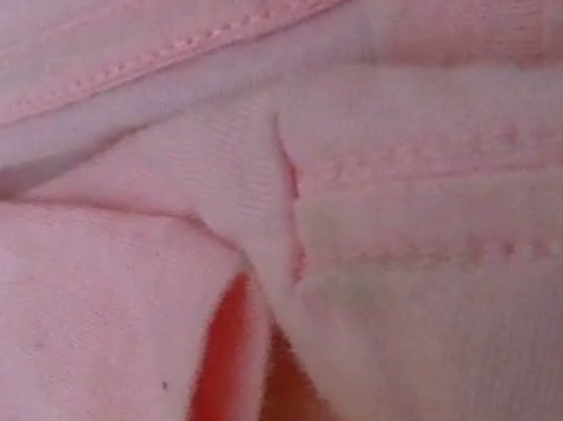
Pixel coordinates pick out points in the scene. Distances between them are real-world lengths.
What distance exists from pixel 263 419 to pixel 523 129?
0.046m

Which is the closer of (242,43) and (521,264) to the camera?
(521,264)

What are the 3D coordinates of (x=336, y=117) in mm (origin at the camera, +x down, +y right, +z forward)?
(-9, 5, 80)

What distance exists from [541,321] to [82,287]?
58 mm

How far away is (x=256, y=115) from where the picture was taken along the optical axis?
86 millimetres

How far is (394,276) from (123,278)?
3.7 cm

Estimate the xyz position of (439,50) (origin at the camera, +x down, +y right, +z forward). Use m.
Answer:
(-0.015, 0.015, 0.077)

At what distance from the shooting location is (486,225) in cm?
7.2

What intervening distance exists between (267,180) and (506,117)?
26mm

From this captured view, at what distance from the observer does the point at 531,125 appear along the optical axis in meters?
0.069

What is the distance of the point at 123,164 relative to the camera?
98 mm

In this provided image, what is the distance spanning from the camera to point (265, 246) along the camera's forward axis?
0.282ft

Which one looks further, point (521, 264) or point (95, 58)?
point (95, 58)

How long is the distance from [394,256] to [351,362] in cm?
1.3

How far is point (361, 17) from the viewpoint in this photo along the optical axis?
0.084m

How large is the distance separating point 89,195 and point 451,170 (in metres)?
0.049

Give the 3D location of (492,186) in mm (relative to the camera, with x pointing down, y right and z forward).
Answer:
(-2, 18, 71)

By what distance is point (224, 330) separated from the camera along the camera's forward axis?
91 mm

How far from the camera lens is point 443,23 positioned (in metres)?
0.076

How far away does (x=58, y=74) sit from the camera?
0.101 metres
